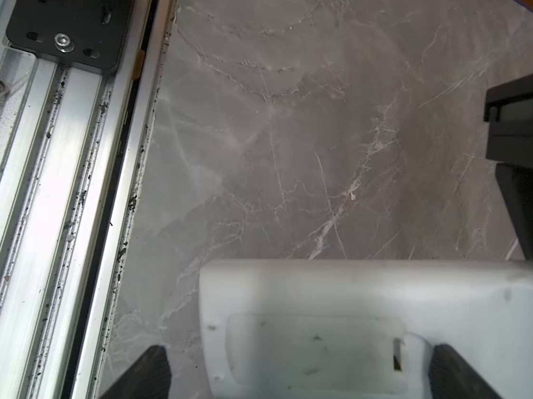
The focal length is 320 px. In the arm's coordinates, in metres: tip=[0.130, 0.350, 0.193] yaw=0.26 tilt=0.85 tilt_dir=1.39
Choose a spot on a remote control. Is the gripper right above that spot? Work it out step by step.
Remote control: at (477, 322)
Going straight down, the gripper lands at: (292, 356)
Gap right in the image ≈ 0.048 m
Gap up in the image ≈ 0.009 m
Image right, in the arm's axes = (cos(yaw), sin(yaw)) = (cos(0.26), sin(0.26)) = (0.966, 0.257)
Image up, in the arm's axes = (-sin(yaw), cos(yaw)) = (-0.257, 0.966)
Move = gap right · image right + gap up · image up = 0.048 · (0.966, 0.257) + 0.009 · (-0.257, 0.966) = (0.044, 0.021) m
Target = tip + move = (0.130, 0.350) + (0.044, 0.021) = (0.174, 0.371) m
Distance to move = √(0.044² + 0.021²) = 0.049 m
Lined up (within 0.02 m)? 0.049 ≥ 0.02, so no
